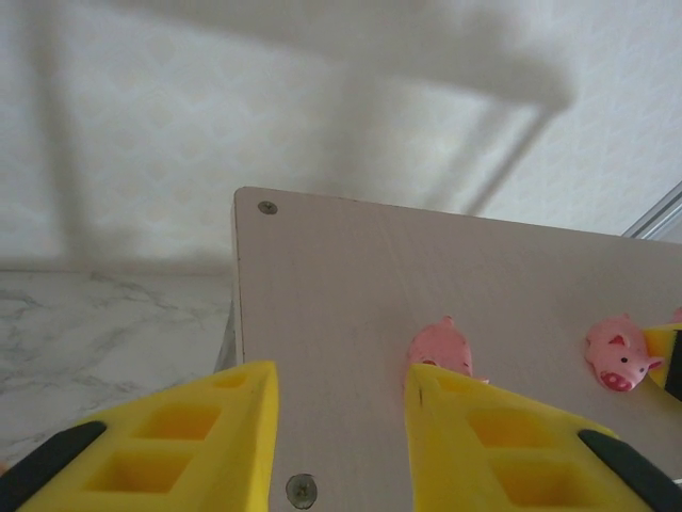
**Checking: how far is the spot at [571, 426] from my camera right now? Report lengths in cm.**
~6.4 cm

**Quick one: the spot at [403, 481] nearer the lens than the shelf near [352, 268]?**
yes

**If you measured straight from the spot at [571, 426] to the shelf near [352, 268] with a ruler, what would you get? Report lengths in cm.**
~18.6 cm

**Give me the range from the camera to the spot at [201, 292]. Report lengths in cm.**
~61.3 cm

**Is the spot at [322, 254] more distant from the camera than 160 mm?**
yes

